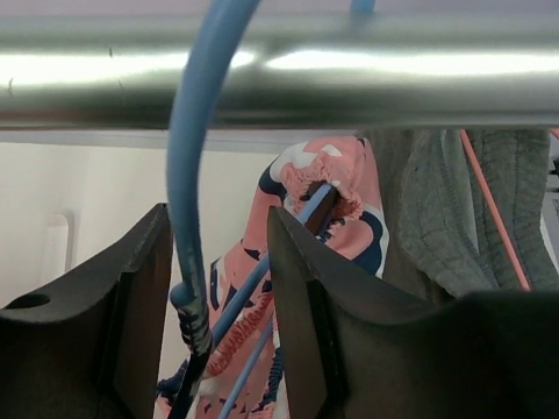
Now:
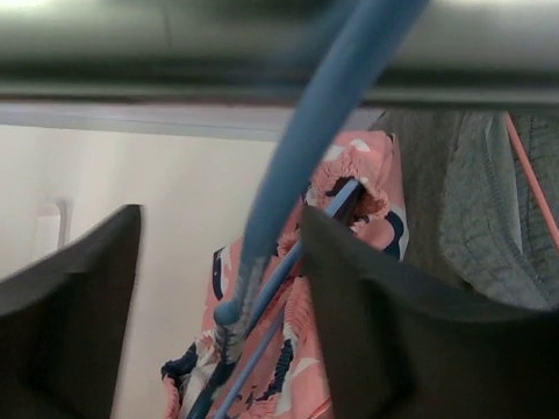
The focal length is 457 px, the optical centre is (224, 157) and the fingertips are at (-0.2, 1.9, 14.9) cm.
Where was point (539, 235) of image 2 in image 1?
[492, 230]
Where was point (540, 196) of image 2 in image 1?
[488, 194]
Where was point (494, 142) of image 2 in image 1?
[449, 148]
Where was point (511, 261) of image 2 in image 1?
[464, 252]
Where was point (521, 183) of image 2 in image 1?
[476, 184]
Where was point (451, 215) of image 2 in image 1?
[408, 213]
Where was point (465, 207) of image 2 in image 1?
[421, 206]
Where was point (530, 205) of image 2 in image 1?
[485, 204]
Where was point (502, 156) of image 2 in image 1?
[457, 160]
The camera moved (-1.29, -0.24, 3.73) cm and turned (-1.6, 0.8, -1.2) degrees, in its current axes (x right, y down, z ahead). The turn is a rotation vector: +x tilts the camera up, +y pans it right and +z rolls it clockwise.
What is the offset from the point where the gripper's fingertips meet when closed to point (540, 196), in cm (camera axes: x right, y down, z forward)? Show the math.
In image 1: (488, 194)
Lens distortion: small
With the camera's turn undone = (488, 194) rotated by (1.6, -0.8, 1.2) degrees = (478, 186)
Shift in x = 478 - 540 = -62 px
Pixels from centre = 478 - 224 = 254 px
Depth = (focal length * move right - pixels from centre * move ahead) / shift = (457 * (-1.29) - 254 * 3.73) / (-62) = (-589.53 - 947.42) / (-62) = -1536.95 / (-62) = 24.8 cm
Right of the camera ~ 17.4 cm
Down from the camera ~ 2.1 cm
From the fingertips = (right, down, depth) - fingertips = (17.4, 2.1, 24.8) - (-0.2, 1.9, 14.9) = (17.6, 0.2, 9.9) cm
Between the fingers? no
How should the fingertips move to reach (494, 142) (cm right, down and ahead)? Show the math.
In image 1: (449, 148)
Lens distortion: small
With the camera's turn undone = (449, 148) rotated by (1.6, -0.8, 1.2) degrees = (442, 140)
Shift in x = 442 - 494 = -52 px
Pixels from centre = 442 - 224 = 218 px
Depth = (focal length * move right - pixels from centre * move ahead) / shift = (457 * (-1.29) - 218 * 3.73) / (-52) = (-589.53 - 813.14) / (-52) = -1402.67 / (-52) = 27.0 cm
Right of the camera ~ 16.2 cm
Down from the camera ~ -0.9 cm
From the fingertips = (right, down, depth) - fingertips = (16.2, -0.9, 27.0) - (-0.2, 1.9, 14.9) = (16.4, -2.8, 12.1) cm
Between the fingers? no
